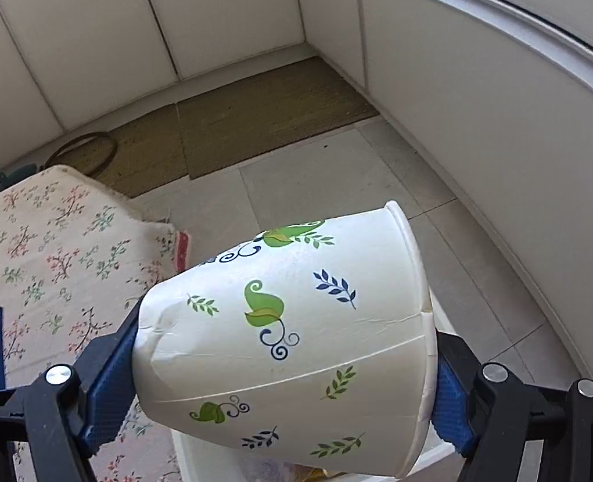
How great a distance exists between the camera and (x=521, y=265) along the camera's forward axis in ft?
1.462

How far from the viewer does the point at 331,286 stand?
9.1 centimetres

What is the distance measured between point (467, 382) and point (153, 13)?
1.019 m

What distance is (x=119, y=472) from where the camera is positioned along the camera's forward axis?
0.214 m

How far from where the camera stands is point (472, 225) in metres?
0.605

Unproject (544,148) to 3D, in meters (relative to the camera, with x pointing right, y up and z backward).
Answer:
(0.283, 0.097, -0.324)

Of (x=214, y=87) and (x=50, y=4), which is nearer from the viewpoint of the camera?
(x=50, y=4)

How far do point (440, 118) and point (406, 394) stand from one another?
1.746 feet

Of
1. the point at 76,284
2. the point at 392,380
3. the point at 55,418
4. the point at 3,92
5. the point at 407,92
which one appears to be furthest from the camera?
the point at 3,92

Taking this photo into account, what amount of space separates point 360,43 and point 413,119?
0.210m

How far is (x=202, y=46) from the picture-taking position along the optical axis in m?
0.885

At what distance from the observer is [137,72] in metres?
0.871

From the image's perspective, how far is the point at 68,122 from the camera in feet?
2.912

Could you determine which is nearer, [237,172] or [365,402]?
[365,402]

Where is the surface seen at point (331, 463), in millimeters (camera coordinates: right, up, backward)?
(11, -65, -89)

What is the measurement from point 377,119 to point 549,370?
665mm

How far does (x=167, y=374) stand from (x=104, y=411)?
21mm

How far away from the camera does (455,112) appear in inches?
18.54

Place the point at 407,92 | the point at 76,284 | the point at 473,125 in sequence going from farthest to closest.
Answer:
the point at 407,92, the point at 473,125, the point at 76,284

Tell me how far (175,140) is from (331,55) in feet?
1.567

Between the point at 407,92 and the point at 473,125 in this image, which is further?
the point at 407,92

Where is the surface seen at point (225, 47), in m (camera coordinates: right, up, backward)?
(-0.203, 0.556, -0.912)

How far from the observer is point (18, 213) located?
0.417m
